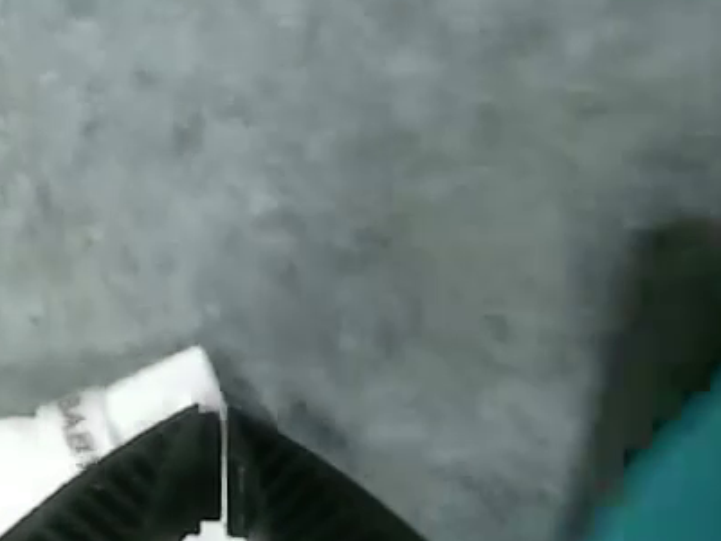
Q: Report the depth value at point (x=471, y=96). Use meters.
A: around 0.114 m
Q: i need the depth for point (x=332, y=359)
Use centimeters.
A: around 12.6 cm
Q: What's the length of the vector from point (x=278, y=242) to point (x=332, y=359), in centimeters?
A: around 2.1 cm
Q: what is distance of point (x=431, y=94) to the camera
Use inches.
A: around 4.5 in
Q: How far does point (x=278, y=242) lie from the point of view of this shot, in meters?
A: around 0.120 m
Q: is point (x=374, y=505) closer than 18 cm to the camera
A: yep
